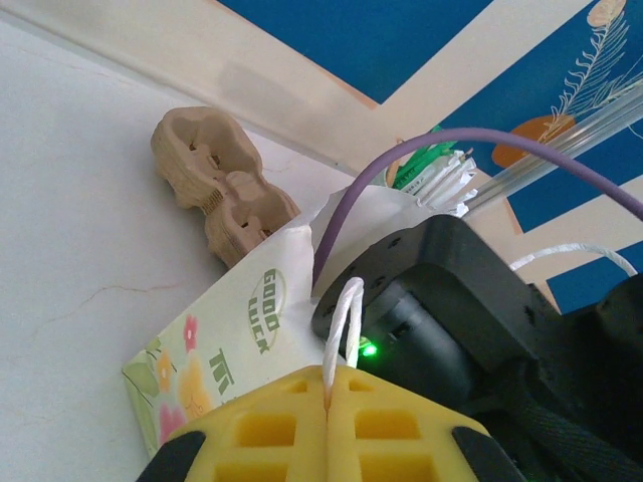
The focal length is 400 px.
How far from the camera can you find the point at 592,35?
1.984 ft

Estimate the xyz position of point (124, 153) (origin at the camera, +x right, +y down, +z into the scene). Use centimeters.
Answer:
(-22.3, -9.9, 44.3)

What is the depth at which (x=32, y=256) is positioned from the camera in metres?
0.332

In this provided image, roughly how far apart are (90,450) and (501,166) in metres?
0.863

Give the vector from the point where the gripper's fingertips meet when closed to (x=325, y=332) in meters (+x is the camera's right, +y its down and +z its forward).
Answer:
(0.000, 0.001, 0.058)

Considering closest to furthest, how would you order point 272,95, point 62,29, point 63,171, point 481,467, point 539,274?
point 481,467 < point 63,171 < point 62,29 < point 272,95 < point 539,274

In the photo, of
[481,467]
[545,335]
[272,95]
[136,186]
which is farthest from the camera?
[272,95]

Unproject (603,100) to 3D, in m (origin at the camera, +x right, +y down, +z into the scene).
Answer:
(0.528, -0.262, 0.733)

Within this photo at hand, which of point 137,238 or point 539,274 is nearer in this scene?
point 137,238

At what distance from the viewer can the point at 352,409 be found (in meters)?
0.071

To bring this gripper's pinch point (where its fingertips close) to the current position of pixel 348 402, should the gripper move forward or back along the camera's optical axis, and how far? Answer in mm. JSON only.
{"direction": "back", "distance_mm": 21}

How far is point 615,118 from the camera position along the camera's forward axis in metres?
0.748

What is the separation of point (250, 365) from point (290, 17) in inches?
18.98

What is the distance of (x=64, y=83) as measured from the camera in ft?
1.429

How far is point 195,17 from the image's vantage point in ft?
1.617

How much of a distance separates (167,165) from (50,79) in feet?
0.563

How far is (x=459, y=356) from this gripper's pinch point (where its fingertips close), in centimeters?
6.6

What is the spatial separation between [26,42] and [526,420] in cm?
56.1

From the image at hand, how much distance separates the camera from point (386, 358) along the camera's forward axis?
141 mm

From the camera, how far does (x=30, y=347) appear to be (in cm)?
30.2

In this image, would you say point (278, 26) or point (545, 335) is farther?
point (278, 26)

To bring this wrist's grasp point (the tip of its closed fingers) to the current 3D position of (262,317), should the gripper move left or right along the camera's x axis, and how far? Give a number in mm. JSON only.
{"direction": "left", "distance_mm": 27}

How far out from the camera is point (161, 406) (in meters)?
0.272

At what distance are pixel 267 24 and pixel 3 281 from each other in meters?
0.418

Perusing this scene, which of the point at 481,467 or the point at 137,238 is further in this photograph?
the point at 137,238

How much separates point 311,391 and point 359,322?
54mm

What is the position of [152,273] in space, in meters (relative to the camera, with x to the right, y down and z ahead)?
(-0.171, 0.033, 0.396)
